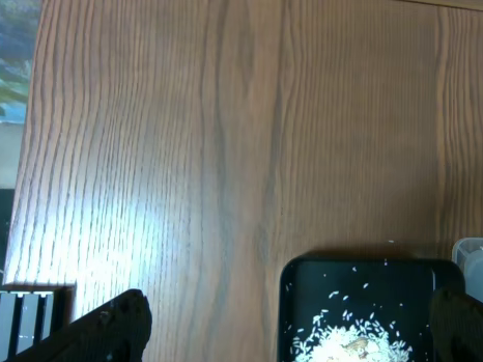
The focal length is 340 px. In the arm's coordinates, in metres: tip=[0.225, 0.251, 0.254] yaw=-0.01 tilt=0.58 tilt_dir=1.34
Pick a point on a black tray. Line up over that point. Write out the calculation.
Black tray: pixel (403, 280)
Spot straight below the gripper: (251, 246)
Error right in the picture ≈ 0.167 m
Error up in the picture ≈ -0.037 m
Picture right, in the arm's axes = (cos(yaw), sin(yaw)) = (cos(-0.01), sin(-0.01)) = (1.000, -0.010)
Picture up, in the arm's axes = (-sin(yaw), cos(yaw)) = (0.010, 1.000)
Move = error right * picture right + error up * picture up = 0.167 * (1.000, -0.010) + (-0.037) * (0.010, 1.000) = (0.167, -0.039) m
New position = tip + move = (0.225, 0.251) + (0.167, -0.039) = (0.392, 0.212) m
Length of the move = sqrt(0.167^2 + (-0.039)^2) = 0.171 m
Already lined up (within 0.02 m)? 0.171 >= 0.02, so no
